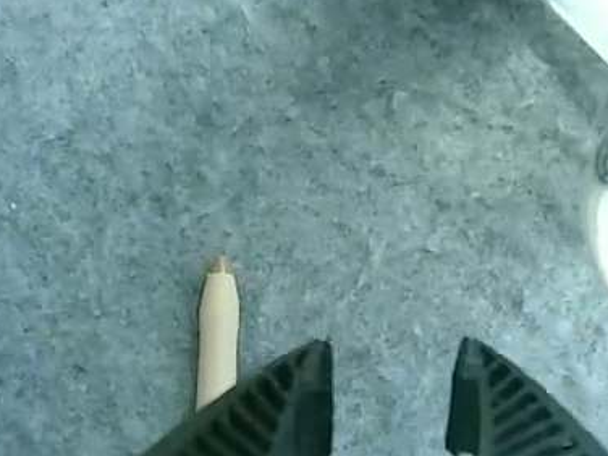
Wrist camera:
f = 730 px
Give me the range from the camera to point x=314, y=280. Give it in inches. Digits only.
8.4

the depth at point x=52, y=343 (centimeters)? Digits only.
20.7

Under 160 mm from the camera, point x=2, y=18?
no

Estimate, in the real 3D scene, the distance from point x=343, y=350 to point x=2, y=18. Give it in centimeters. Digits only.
13.8

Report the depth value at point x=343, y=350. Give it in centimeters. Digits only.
21.0

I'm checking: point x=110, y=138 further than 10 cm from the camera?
yes

